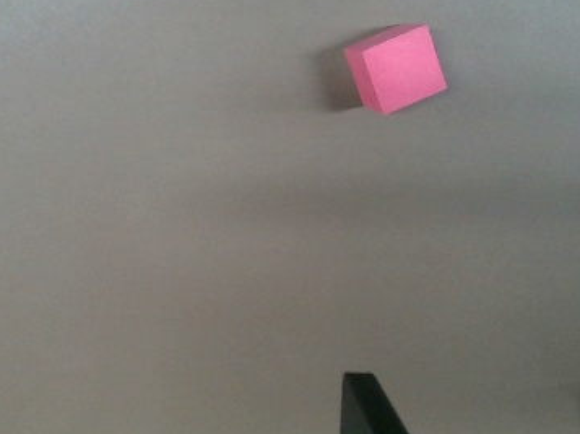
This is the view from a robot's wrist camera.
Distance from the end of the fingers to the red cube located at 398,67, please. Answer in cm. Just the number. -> 44.0
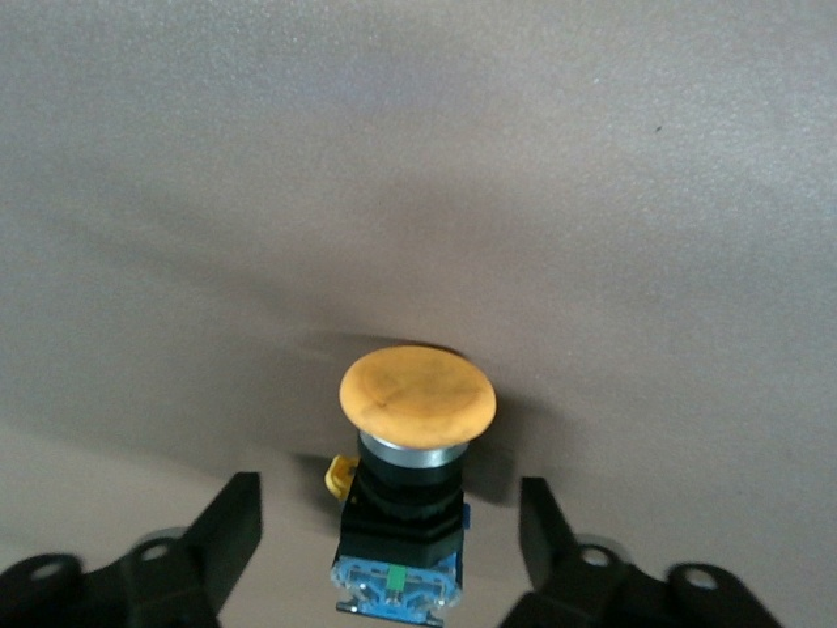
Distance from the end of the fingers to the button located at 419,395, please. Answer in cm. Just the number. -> 6.1
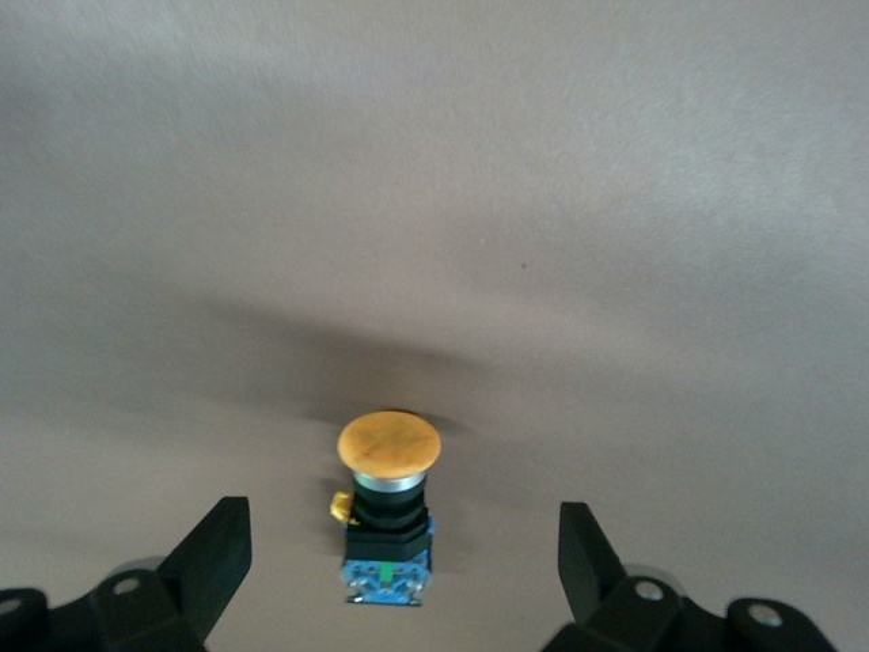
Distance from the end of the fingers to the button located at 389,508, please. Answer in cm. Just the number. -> 4.1
